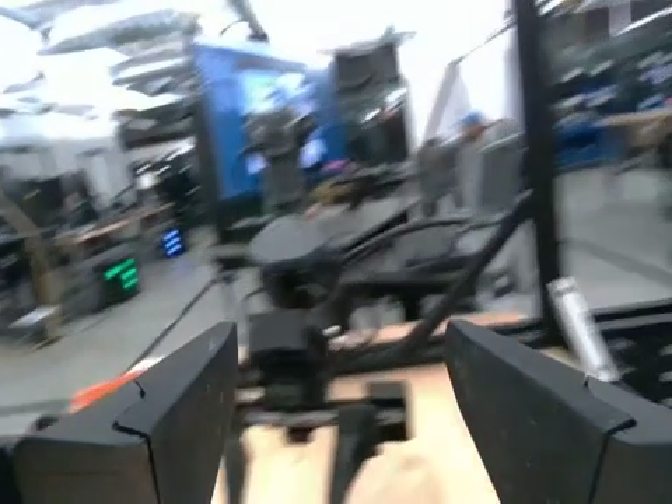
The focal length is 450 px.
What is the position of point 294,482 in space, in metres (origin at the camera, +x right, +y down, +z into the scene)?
(-0.048, 0.263, 0.510)

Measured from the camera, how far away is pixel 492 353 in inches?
3.42

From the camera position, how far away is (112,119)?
499.7cm

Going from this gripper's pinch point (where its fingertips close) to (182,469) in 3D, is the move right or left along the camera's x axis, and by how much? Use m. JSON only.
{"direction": "left", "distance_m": 0.025}

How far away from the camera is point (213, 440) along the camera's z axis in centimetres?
8.4

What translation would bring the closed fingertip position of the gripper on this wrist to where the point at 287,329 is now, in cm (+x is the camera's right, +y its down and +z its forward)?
(-3.6, 3.6, 21.8)

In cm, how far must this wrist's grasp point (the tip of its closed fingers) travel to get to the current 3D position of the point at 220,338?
3.0

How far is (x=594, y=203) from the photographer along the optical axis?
495.8cm

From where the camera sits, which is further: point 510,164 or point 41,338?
point 41,338

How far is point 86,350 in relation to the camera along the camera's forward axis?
3.769 meters

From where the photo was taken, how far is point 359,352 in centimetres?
78.3

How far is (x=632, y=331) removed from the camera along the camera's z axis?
71.4cm

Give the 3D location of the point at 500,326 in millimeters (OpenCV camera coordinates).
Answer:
(279, 128, 797)

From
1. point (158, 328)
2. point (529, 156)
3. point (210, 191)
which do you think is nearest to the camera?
point (529, 156)

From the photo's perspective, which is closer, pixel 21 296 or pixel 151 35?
pixel 21 296

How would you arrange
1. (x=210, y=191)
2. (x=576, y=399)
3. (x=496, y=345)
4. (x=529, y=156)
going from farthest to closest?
(x=210, y=191) → (x=529, y=156) → (x=496, y=345) → (x=576, y=399)

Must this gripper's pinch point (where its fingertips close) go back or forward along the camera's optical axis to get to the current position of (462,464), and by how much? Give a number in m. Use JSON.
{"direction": "forward", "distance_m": 0.394}

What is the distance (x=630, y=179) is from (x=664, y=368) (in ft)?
16.540

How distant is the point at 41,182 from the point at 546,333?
4.861 m

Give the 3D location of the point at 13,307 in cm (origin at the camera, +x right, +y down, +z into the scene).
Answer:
(-309.3, 53.0, 406.2)

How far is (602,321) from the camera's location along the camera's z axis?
747mm

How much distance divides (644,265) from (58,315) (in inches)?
194.24

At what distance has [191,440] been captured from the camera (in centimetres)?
7.2

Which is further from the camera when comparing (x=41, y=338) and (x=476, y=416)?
(x=41, y=338)

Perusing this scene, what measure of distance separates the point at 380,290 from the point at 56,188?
4458 millimetres

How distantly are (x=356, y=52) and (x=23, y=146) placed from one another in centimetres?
364.6

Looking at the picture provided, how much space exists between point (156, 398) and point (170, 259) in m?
5.732
